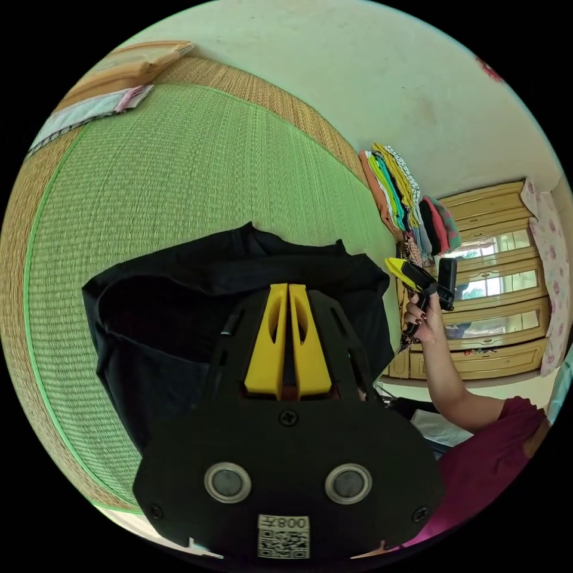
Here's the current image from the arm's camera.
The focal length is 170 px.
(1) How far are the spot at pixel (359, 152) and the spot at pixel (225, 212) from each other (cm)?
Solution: 102.5
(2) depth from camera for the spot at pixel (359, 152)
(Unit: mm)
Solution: 741
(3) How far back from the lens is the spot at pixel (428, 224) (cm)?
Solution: 101.9
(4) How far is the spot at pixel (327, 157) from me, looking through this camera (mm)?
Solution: 459
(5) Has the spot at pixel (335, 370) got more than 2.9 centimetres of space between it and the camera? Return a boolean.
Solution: True
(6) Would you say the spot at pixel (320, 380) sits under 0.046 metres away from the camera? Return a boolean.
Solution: False
